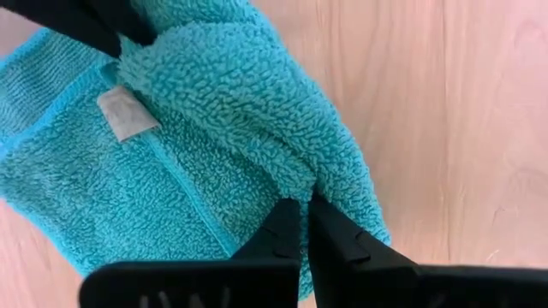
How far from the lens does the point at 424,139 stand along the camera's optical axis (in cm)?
11.0

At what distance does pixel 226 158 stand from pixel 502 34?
0.114 m

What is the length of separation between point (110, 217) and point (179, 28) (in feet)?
0.280

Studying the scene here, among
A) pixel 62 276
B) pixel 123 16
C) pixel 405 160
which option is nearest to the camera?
pixel 123 16

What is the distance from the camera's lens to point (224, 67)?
0.306ft

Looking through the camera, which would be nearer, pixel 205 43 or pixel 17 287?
pixel 205 43

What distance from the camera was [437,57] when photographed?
0.347 feet

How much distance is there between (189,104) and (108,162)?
0.051 metres

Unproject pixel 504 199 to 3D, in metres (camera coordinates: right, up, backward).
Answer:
(0.092, -0.017, -0.110)

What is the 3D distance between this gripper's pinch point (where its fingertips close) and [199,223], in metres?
0.044

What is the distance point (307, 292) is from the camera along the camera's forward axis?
0.113 m

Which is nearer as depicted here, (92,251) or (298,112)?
(298,112)

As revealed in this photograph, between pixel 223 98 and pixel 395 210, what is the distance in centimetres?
8.2

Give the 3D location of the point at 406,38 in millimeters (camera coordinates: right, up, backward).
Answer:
(50, 46, -106)

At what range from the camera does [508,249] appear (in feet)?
0.368

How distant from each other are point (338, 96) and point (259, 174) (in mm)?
44

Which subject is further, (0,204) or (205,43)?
(0,204)

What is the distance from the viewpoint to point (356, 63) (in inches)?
4.28

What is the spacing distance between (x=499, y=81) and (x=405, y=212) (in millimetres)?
62

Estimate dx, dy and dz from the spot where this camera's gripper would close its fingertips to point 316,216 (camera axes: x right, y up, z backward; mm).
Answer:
(2, 2, 28)

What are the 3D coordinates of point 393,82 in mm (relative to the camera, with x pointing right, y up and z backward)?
(46, 29, -108)

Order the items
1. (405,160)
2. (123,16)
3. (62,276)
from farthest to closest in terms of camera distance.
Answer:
(62,276) → (405,160) → (123,16)

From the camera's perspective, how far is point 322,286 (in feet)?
0.258

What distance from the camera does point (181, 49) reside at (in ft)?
0.307

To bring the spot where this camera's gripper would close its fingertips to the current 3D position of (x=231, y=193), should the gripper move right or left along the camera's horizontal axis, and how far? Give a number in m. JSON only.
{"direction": "left", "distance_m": 0.028}

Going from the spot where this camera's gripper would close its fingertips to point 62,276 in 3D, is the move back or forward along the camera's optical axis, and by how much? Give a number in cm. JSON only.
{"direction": "forward", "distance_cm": 2.5}

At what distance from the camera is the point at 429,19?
104mm
